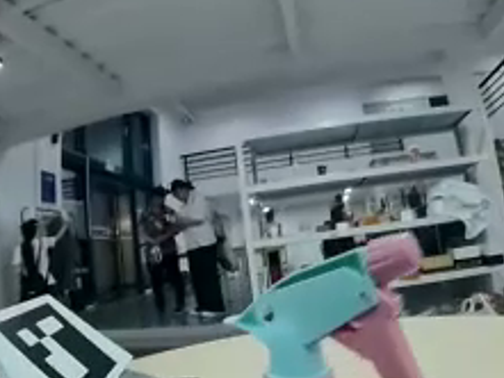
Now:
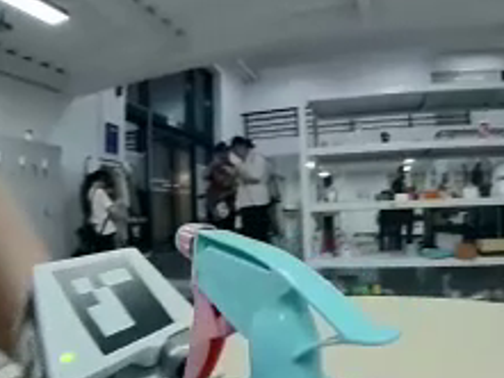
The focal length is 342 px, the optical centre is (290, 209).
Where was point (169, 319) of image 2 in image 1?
[113, 362]
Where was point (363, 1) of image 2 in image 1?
[293, 40]
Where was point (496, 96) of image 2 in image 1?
[424, 122]
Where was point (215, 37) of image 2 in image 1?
[151, 81]
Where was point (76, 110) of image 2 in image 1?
[11, 159]
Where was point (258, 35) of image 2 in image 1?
[193, 77]
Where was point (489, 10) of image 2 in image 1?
[412, 42]
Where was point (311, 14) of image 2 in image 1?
[243, 55]
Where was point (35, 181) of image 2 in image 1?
out of view
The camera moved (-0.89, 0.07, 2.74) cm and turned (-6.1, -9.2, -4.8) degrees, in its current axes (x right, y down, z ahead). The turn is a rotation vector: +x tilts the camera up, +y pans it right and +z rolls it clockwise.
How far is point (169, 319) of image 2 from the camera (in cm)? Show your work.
Match in image 1: (113, 362)
Lens distortion: too large to triangulate
Estimated depth ≈ 16.5 cm
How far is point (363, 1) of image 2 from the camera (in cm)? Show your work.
Match in image 1: (293, 40)
Lens distortion: too large to triangulate
Estimated depth ≈ 248.6 cm
